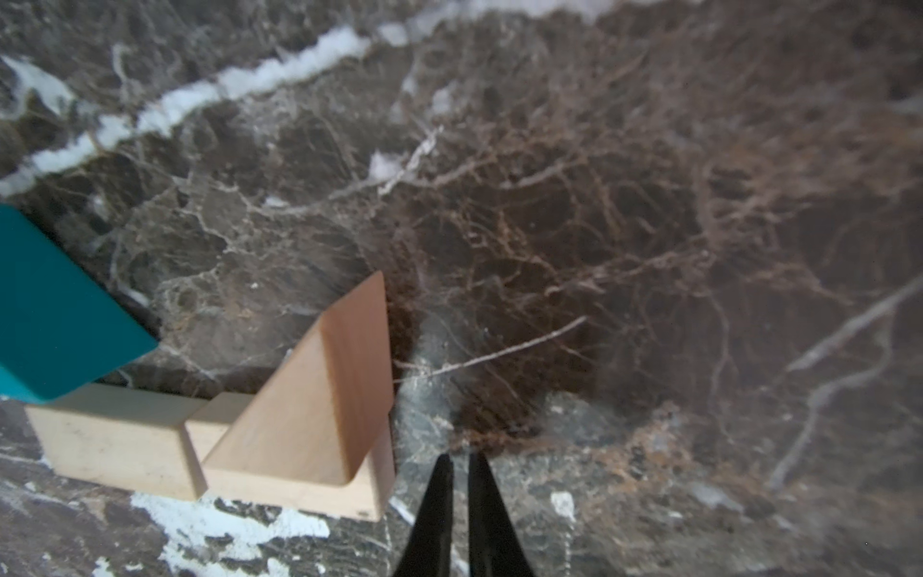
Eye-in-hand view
Judging by the wrist camera, the tool tip reaches alignment with the tan triangle at (x=310, y=415) by moving up.
For alignment with the tan triangle at (x=310, y=415), the direction of travel is left.
In this image, the depth of the tan triangle at (x=310, y=415) is roughly 68 millimeters.
